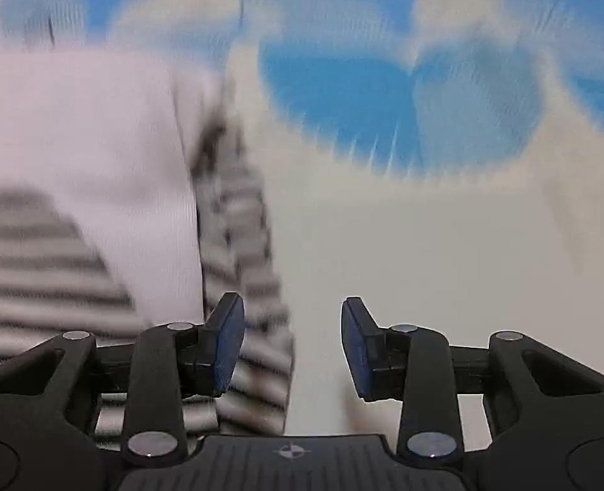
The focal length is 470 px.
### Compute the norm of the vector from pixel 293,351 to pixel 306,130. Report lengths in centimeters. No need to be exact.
Close to 17 cm.

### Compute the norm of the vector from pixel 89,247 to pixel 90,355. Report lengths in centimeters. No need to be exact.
Close to 13 cm.

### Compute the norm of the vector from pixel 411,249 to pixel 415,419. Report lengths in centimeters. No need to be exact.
Close to 23 cm.

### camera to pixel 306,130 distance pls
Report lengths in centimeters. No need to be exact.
It's about 35 cm away.

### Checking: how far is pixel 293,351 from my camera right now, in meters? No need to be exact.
The camera is 0.25 m from pixel 293,351.

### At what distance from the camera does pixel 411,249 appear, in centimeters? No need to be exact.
I'd say 29 cm.

